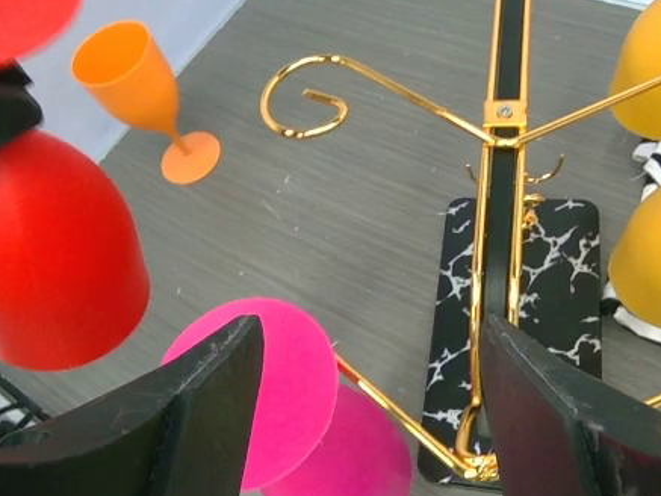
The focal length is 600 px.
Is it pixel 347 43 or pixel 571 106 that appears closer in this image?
pixel 571 106

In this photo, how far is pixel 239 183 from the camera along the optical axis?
67.9 centimetres

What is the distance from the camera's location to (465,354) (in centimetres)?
49.3

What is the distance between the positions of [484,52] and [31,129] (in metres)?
0.574

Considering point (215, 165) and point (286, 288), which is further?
point (215, 165)

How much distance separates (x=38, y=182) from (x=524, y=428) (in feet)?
0.630

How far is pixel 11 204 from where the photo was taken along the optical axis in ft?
0.717

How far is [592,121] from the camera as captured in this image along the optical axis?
59.1cm

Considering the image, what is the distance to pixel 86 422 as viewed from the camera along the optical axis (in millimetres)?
84

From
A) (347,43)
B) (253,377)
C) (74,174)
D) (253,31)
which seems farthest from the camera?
(253,31)

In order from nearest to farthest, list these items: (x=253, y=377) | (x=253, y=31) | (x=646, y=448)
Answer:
(x=646, y=448) < (x=253, y=377) < (x=253, y=31)

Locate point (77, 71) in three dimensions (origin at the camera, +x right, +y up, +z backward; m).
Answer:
(-0.240, 0.168, -0.587)

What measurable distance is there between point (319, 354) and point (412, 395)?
30.6 centimetres

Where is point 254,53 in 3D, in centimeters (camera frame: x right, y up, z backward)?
(-9.6, 25.1, -78.1)

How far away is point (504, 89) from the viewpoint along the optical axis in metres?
0.285

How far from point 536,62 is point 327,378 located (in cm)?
55.0

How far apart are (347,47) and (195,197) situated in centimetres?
26.3

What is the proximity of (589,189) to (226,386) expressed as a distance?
0.521m

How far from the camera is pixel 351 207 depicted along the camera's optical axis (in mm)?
622

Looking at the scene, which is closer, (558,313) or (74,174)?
(74,174)

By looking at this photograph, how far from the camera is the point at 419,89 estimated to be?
0.675m

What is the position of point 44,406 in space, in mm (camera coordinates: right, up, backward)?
(-282, -157, -606)

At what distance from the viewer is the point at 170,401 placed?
0.092 metres
